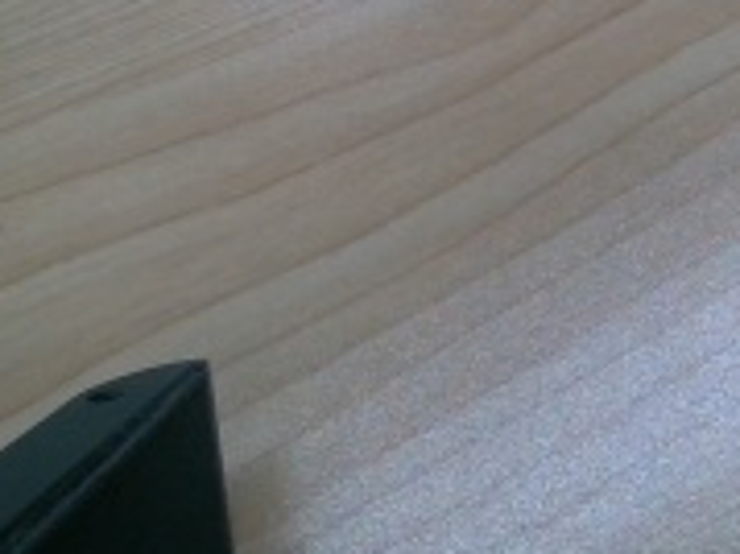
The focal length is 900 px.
The range from the camera to pixel (663, 365) is 104 mm.
Pixel (196, 175) and pixel (618, 134) are 59 mm apart.
The depth of pixel (370, 547) is 100 mm.
The distance between the lens and pixel (659, 72) is 127 mm.
From where the picture was taken, pixel (618, 134) is about 123 mm away.
